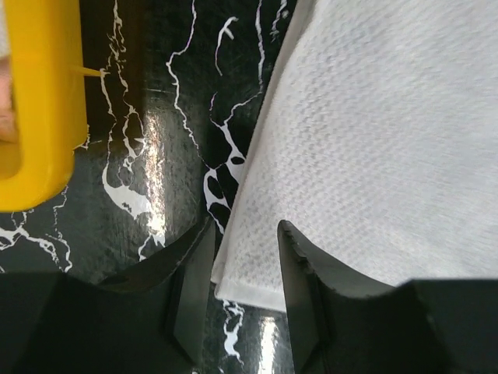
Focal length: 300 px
Which way is the yellow tray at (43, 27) from the gripper, left or right? Tell me briefly.
Answer:
Hmm, left.
What is the projected distance from the fingertips to the yellow tray along the approach direction? Tell me briefly.
Answer:
Estimated 1.3cm.
